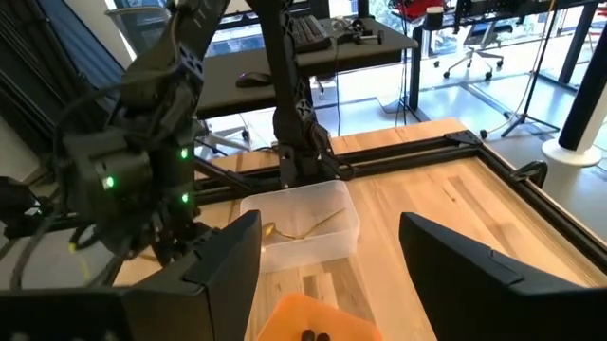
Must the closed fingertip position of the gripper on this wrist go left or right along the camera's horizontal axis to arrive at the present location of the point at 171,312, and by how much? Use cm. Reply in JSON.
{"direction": "left", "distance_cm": 3.1}

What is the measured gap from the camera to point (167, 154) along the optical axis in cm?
32.9

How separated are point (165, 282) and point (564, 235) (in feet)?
1.942

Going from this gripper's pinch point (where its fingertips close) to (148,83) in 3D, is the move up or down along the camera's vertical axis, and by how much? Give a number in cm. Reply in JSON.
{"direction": "up", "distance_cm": 10.4}

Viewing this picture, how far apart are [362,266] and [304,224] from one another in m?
0.135

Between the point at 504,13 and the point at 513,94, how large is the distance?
3.372 ft

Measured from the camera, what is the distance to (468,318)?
7.0cm

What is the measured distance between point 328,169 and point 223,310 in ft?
1.828

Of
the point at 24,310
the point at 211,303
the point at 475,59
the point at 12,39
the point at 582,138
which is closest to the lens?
the point at 24,310

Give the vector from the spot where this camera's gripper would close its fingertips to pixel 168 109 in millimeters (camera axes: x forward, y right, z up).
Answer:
(197, -152, 79)

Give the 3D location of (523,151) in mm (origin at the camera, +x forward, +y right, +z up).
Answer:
(2049, 1436, 127)

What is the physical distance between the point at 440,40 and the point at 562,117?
5.029 feet

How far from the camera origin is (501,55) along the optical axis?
321.6 centimetres

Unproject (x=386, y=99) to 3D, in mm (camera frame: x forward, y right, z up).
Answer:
(2942, 738, 672)

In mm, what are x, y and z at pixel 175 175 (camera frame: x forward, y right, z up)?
(344, -150, -6)

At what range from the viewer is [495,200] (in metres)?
0.549

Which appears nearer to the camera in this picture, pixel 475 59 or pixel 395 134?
pixel 395 134

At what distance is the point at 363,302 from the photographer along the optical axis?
42.6 centimetres

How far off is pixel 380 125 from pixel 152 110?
2360mm

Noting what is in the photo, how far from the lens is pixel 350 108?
9.391 ft

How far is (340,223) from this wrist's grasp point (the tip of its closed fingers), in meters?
0.448

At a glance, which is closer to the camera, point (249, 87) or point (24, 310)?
point (24, 310)

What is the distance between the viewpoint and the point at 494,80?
9.935 ft

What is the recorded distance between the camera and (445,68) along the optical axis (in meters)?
3.363

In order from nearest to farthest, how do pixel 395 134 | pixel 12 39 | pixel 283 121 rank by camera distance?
1. pixel 283 121
2. pixel 395 134
3. pixel 12 39

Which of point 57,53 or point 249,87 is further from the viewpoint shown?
point 249,87

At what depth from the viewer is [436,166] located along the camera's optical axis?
65.3 centimetres
